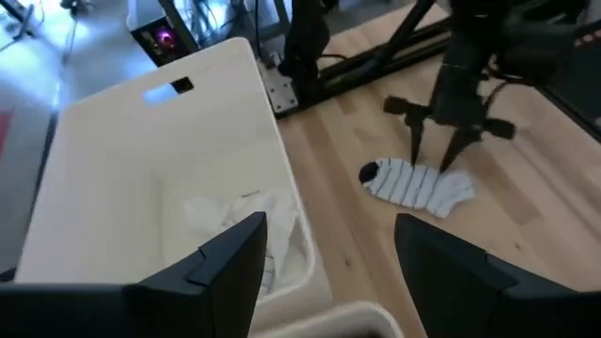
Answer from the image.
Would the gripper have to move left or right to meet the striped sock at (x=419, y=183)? Right, judging by the image.
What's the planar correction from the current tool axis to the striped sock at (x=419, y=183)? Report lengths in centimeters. You'd move 17.4 centimeters right and 12.9 centimeters down.
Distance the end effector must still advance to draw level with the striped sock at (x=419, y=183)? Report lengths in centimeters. Approximately 35.5 centimeters.
